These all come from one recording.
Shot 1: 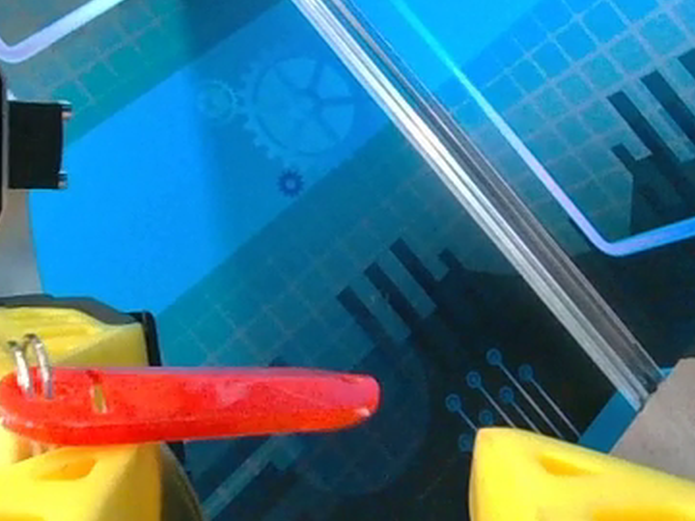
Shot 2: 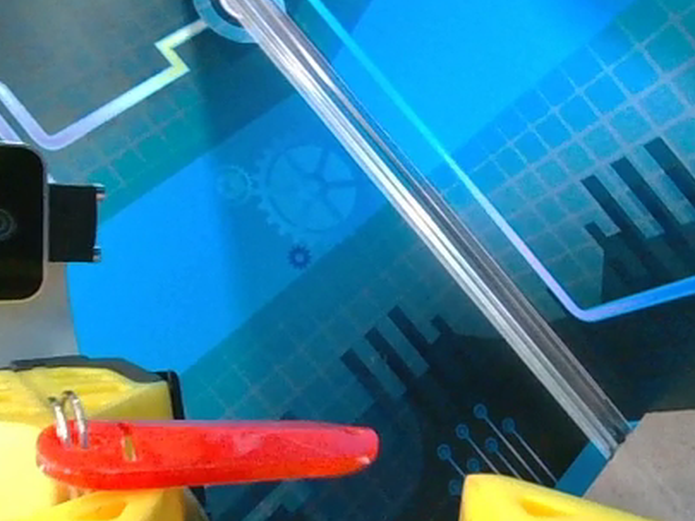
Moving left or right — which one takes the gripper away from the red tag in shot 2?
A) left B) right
B) right
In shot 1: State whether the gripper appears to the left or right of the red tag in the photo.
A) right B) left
A) right
